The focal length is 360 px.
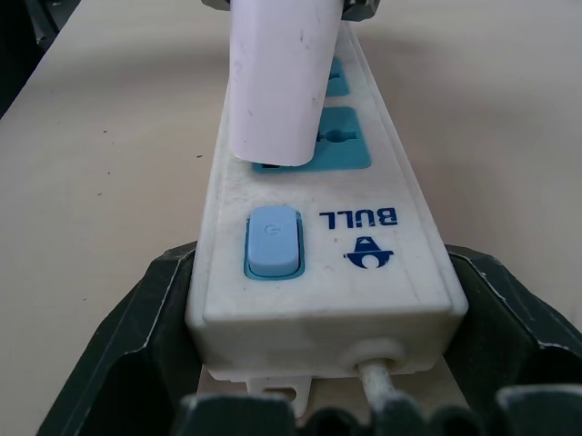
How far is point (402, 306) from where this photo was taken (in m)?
0.07

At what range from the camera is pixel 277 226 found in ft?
0.25

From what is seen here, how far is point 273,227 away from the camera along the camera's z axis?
7.7 cm

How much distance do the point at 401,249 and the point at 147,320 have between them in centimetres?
5.1

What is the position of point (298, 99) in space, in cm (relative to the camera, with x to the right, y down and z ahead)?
(0.3, -2.7, 8.2)

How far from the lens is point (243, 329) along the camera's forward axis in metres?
0.07

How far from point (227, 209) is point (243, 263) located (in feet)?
0.05

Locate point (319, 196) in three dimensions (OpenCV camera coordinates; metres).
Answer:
(0.008, -0.005, 0.084)

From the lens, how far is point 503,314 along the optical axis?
6.2 cm

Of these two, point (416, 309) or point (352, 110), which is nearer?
point (416, 309)

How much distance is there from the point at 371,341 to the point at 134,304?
0.05m

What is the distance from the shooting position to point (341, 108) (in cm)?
11.0

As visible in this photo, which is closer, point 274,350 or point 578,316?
point 274,350

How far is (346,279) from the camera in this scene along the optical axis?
0.07 m

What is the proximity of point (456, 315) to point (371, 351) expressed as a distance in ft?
0.06

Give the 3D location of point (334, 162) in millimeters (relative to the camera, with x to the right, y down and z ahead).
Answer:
(12, -14, 92)

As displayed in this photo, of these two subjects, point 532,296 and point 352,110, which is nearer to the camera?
point 532,296

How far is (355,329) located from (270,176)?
4.2cm

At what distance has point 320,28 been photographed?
0.08 m

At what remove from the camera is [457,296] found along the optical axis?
0.07 m

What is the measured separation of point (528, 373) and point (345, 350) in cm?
3.1
